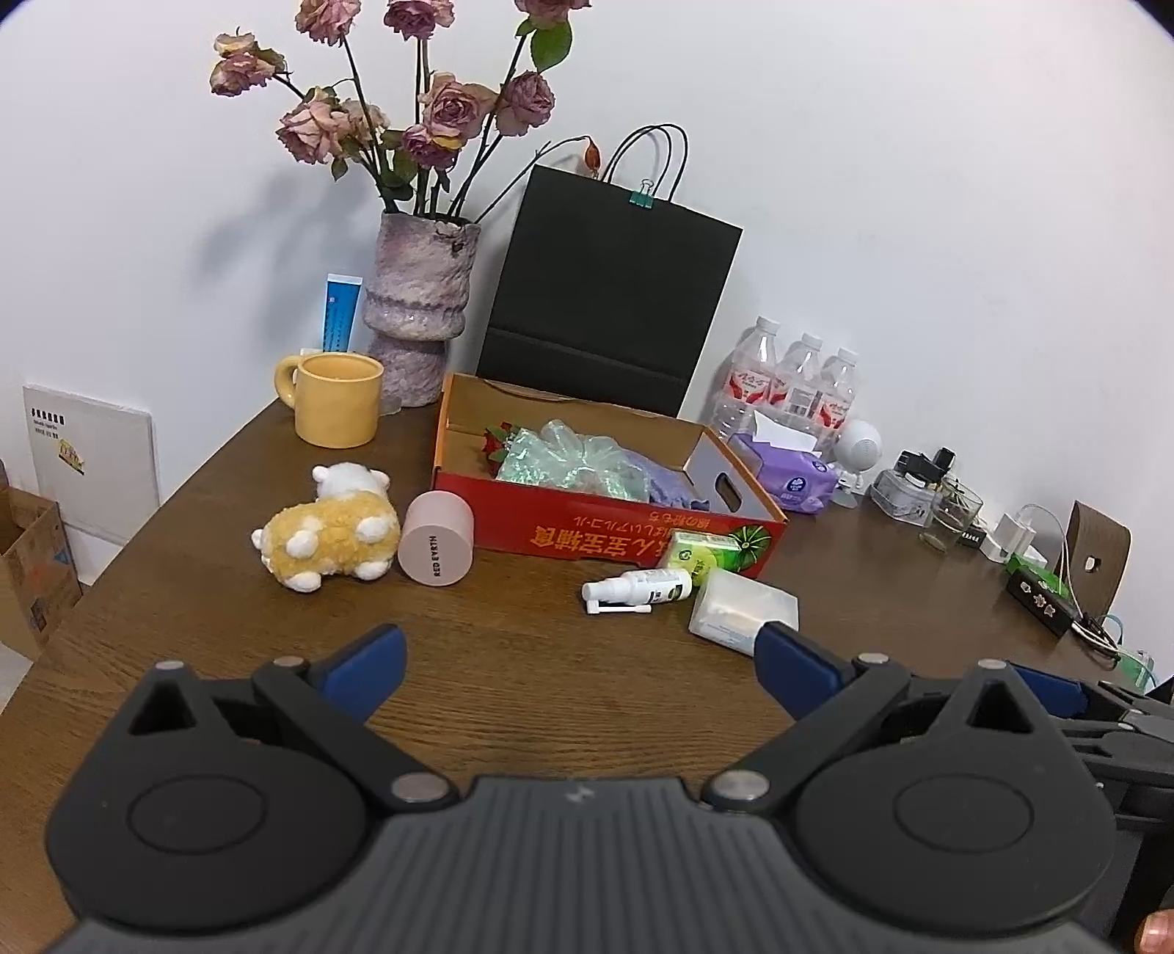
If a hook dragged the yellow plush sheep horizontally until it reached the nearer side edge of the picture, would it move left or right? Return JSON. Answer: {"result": "left"}
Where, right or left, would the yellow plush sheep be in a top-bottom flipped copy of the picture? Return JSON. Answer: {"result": "left"}
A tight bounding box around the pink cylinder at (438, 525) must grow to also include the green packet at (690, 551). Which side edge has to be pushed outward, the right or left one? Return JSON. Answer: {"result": "right"}
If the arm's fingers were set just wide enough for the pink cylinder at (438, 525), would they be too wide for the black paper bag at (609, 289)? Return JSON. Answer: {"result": "no"}
